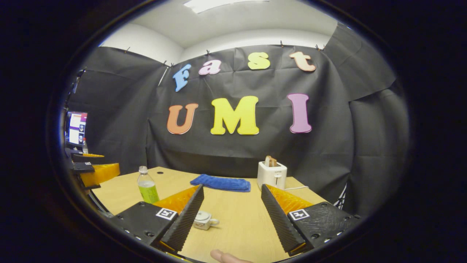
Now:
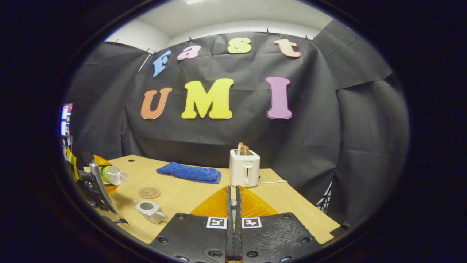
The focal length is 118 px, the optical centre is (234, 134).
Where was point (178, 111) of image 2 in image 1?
[207, 127]
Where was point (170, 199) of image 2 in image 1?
[211, 207]
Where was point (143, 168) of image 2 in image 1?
[175, 180]
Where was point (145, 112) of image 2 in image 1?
[172, 127]
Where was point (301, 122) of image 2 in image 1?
[319, 134]
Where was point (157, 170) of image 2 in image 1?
[191, 182]
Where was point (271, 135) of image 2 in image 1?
[294, 147]
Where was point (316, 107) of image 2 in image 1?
[332, 120]
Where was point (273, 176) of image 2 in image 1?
[295, 183]
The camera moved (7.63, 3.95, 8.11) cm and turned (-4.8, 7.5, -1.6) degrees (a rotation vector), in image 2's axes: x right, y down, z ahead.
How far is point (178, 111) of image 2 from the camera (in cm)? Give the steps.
Same point in image 1: (207, 127)
Lens distortion: too large to triangulate
Depth ≈ 71.9 cm
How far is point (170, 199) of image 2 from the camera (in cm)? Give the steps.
Same point in image 1: (211, 207)
Lens distortion: too large to triangulate
Depth ≈ 31.7 cm
